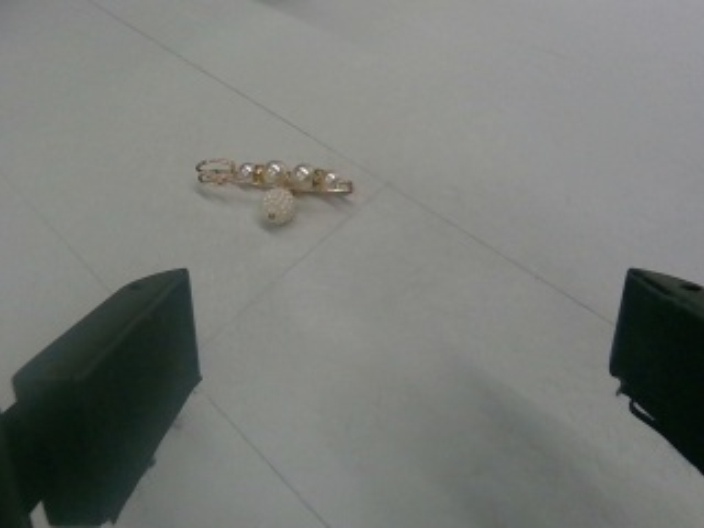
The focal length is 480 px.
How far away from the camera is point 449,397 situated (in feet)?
0.428

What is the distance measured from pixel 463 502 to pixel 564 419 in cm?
3.5

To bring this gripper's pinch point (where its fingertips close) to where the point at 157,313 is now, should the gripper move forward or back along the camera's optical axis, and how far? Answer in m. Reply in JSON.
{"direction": "back", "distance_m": 0.034}

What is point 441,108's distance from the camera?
0.196 metres

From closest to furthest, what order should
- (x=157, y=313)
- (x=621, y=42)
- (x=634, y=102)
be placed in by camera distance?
(x=157, y=313) → (x=634, y=102) → (x=621, y=42)

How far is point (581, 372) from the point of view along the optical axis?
13.2 cm

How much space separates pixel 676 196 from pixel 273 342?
0.482 ft

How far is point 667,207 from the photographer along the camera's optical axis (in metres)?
0.163

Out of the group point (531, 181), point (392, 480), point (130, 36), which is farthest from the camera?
point (130, 36)

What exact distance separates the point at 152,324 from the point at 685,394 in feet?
0.281

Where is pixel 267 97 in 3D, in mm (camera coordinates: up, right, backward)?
(71, -36, -205)

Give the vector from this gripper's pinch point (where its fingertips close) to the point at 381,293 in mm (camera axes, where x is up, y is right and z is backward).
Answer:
(-3, -1, -37)

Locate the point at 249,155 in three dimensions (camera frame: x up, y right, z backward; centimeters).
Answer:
(4.2, -3.9, -18.6)

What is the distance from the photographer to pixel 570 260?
0.152 metres

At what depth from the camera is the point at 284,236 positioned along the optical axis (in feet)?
0.535

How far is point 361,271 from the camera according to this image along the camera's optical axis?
0.154 meters

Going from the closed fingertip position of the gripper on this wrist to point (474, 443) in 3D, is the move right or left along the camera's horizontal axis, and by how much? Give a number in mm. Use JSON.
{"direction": "right", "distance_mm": 21}

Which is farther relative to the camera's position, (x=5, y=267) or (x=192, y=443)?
(x=5, y=267)

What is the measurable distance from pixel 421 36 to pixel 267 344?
0.167 metres

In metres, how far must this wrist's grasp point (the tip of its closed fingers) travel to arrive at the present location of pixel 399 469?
0.046

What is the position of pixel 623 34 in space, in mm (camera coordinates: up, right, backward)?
(108, 127, -220)

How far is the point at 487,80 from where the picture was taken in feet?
0.671

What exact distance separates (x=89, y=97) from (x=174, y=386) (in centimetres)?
17.9

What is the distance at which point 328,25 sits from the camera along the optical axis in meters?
0.234

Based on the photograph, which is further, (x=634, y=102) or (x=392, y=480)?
(x=634, y=102)

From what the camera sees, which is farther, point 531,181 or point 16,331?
point 531,181

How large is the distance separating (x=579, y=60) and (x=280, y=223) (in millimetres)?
154
